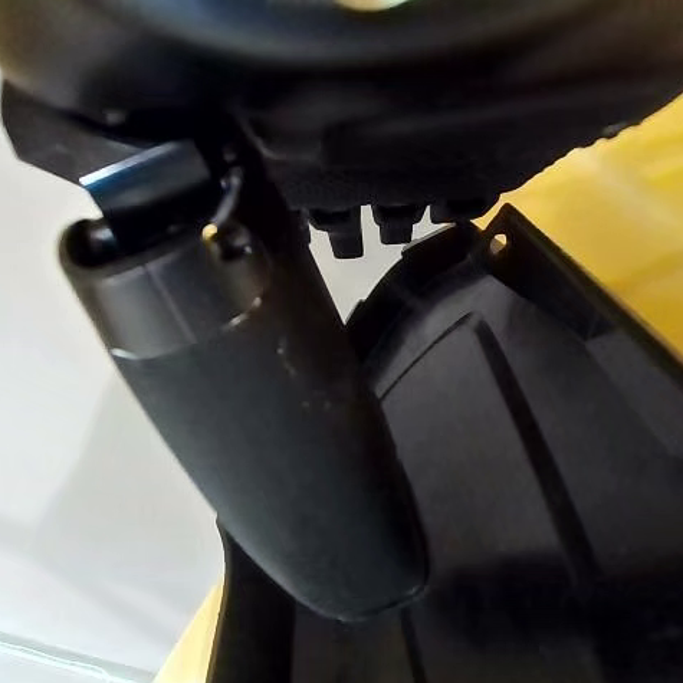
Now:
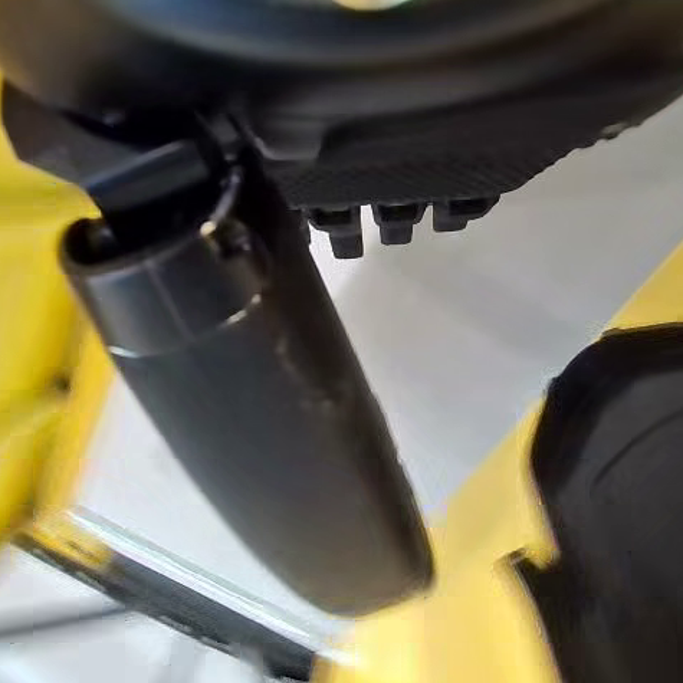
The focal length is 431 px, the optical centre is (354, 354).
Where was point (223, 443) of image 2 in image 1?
on the gripper
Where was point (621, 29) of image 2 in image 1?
on the gripper
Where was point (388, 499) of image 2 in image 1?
on the gripper
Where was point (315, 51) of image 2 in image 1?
on the gripper
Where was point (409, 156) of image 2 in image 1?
on the gripper
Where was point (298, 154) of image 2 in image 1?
on the gripper
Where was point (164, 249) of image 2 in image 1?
on the gripper
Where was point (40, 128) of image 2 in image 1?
on the gripper
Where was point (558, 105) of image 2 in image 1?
on the gripper
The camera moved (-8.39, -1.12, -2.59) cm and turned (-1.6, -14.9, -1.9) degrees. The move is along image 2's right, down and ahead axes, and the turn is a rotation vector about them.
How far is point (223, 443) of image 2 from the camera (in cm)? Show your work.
In image 1: it moves with the camera, so can't triangulate
Depth by eye ≈ 6.3 cm
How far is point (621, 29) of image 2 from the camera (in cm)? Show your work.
In image 1: it moves with the camera, so can't triangulate
Depth by eye ≈ 4.6 cm
